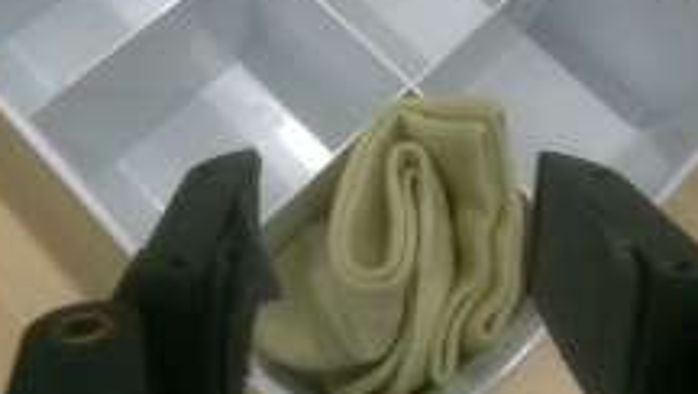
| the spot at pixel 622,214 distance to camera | 3 inches |
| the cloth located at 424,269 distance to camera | 6 inches |
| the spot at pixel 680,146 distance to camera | 7 inches |
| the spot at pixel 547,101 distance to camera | 10 inches |
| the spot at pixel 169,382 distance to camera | 3 inches |
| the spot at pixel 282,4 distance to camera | 8 inches |
